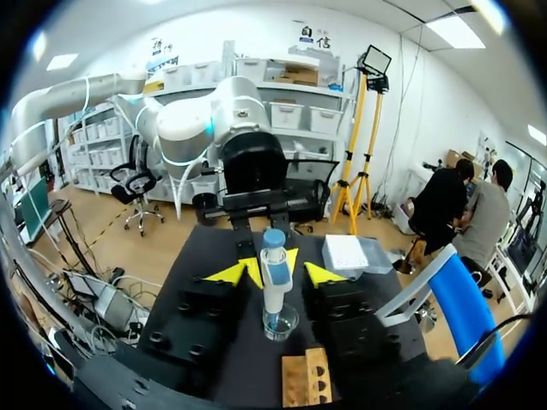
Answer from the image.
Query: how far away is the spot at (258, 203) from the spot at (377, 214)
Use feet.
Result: 8.0 feet
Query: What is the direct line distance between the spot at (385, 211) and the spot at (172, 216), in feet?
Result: 9.1 feet
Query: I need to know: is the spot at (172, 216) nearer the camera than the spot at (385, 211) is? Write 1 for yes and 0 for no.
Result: 1
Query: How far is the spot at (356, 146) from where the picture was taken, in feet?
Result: 6.4 feet
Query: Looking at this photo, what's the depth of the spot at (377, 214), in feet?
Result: 7.2 feet
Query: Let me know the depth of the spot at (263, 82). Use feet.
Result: 4.2 feet
